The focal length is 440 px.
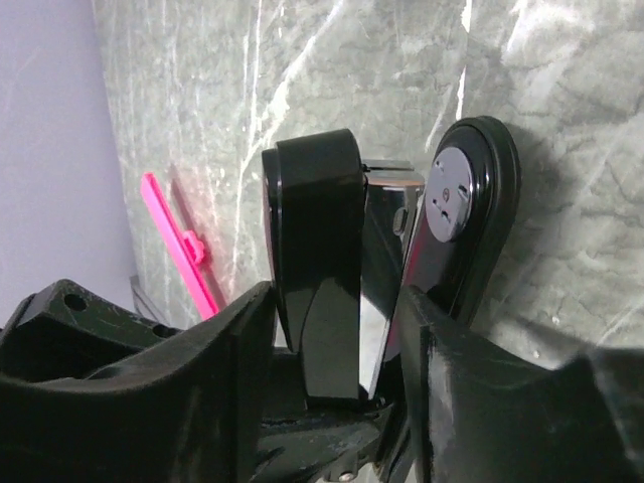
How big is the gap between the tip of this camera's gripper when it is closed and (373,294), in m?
0.017

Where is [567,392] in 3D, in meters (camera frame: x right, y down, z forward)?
(0.022, 0.014, 0.037)

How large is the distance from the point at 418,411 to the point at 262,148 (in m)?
0.183

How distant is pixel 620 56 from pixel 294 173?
0.083 meters

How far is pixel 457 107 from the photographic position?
0.140 metres

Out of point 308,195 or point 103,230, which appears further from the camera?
point 103,230

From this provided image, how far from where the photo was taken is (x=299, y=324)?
5.12 inches

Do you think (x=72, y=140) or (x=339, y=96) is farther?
(x=72, y=140)

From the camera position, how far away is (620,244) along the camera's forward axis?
0.108 m

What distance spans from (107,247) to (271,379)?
51.1cm

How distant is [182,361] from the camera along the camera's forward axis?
0.275ft

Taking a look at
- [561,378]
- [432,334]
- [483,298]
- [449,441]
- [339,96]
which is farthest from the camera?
[339,96]

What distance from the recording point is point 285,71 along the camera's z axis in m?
0.216

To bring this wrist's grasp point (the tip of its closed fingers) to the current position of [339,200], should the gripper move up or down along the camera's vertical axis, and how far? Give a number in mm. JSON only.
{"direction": "up", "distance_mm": 28}

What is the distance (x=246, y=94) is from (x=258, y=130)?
23mm

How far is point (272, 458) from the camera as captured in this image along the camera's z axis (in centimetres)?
15.2

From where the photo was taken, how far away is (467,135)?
117mm

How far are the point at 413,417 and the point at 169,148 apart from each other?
0.334m

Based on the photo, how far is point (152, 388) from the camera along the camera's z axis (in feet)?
0.210

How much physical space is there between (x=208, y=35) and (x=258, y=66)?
63 mm

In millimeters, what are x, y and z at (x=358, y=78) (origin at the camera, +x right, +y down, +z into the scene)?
(15, -65, 175)

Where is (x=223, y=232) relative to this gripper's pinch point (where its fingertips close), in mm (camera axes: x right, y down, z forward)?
(-77, -24, 176)

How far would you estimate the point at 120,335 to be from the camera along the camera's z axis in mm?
160

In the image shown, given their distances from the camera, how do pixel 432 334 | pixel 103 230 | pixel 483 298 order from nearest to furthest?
pixel 432 334
pixel 483 298
pixel 103 230

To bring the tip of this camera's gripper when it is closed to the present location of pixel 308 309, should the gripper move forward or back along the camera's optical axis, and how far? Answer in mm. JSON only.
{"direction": "back", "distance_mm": 22}

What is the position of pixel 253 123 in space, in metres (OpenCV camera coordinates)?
(-0.039, -0.068, 0.254)

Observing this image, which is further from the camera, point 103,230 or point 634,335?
point 103,230
